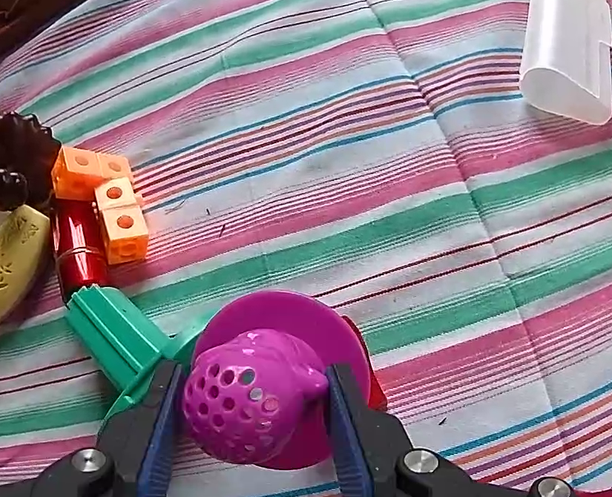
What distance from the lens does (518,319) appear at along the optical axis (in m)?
0.170

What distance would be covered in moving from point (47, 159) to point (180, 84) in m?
0.093

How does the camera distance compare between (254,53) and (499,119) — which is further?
(254,53)

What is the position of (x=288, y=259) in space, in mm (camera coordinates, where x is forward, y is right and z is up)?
(199, -7, -5)

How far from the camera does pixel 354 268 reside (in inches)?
7.56

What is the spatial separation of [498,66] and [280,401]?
212 mm

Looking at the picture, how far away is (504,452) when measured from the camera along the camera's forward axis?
0.487 feet

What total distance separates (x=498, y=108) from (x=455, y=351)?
126 millimetres

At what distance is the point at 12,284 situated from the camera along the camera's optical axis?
0.656ft

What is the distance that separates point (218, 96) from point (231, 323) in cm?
15.9

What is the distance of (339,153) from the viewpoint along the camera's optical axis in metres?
0.217

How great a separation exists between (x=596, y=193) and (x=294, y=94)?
6.49 inches

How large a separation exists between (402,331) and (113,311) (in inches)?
4.53

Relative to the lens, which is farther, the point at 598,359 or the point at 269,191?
the point at 269,191

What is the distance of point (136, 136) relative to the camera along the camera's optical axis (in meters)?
0.249

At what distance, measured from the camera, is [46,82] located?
11.43 inches

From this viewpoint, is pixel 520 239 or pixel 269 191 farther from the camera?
pixel 269 191

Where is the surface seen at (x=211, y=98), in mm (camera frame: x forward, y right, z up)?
(246, -52, 86)

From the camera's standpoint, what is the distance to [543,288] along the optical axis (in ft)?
0.567

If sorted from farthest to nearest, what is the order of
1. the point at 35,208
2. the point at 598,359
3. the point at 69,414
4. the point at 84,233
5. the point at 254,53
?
1. the point at 254,53
2. the point at 35,208
3. the point at 84,233
4. the point at 69,414
5. the point at 598,359

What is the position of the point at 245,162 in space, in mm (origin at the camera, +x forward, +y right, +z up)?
(226, -30, 43)

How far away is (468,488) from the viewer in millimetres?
70

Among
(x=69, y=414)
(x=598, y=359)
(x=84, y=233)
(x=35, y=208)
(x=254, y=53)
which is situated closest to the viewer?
(x=598, y=359)
